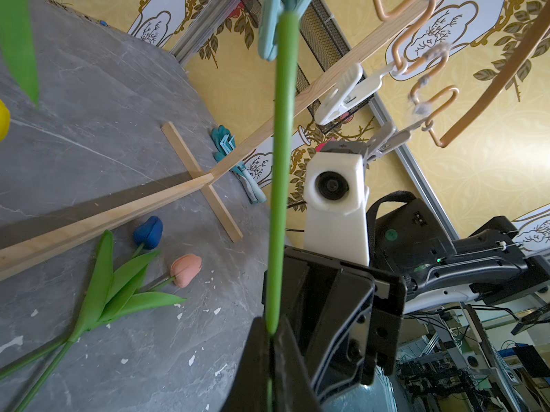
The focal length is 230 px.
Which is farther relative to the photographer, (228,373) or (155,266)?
(228,373)

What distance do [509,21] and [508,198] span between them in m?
0.398

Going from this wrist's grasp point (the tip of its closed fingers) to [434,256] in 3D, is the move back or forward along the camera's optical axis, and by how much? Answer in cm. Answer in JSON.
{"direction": "forward", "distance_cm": 11.7}

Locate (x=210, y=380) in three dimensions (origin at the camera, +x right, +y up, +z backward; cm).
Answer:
(-8.7, -21.9, -31.1)

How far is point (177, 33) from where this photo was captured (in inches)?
25.62

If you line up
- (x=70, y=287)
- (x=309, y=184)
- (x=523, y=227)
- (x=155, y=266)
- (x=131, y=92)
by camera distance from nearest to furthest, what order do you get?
(x=309, y=184)
(x=70, y=287)
(x=155, y=266)
(x=131, y=92)
(x=523, y=227)

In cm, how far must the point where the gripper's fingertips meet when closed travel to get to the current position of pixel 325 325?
4.7

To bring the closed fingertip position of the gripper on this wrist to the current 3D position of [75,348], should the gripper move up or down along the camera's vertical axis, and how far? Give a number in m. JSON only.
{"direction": "down", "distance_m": 0.078}

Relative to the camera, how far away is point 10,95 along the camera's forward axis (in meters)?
0.259

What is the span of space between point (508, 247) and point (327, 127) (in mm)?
476

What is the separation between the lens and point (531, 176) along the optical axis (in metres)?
0.611

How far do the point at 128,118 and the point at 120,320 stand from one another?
0.320 metres

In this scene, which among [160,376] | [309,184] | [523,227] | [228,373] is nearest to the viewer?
[309,184]

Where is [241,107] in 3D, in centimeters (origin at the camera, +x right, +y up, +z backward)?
(-11.0, 30.0, -73.5)

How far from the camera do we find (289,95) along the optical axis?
54mm

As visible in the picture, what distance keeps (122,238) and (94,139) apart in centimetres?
14.9

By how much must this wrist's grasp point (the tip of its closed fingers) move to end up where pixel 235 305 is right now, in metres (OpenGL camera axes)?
(-0.068, -0.118, -0.316)

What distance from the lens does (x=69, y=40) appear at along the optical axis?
1.211ft

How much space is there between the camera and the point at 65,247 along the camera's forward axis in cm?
22.2

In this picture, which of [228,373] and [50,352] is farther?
[228,373]

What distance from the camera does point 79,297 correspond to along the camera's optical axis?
0.231 meters

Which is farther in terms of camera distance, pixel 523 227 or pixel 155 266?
pixel 523 227

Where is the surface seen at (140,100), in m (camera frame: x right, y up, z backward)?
(-0.273, 0.201, -0.450)

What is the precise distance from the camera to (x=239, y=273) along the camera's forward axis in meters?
0.462

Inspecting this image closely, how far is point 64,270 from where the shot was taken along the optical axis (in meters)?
0.231

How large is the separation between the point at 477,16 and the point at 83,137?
849mm

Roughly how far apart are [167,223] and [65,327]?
17.8 cm
